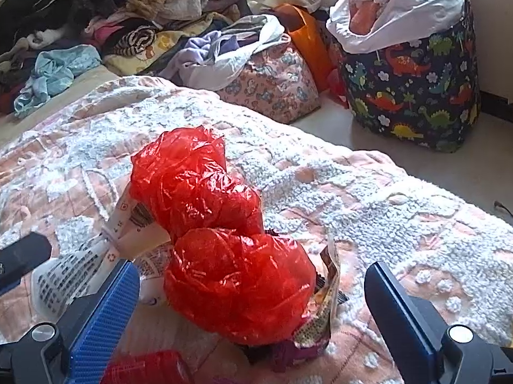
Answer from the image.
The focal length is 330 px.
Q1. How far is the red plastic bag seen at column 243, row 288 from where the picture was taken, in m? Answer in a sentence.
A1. The red plastic bag seen at column 243, row 288 lies at roughly 0.151 m from the camera.

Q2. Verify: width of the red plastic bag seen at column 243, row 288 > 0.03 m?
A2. yes

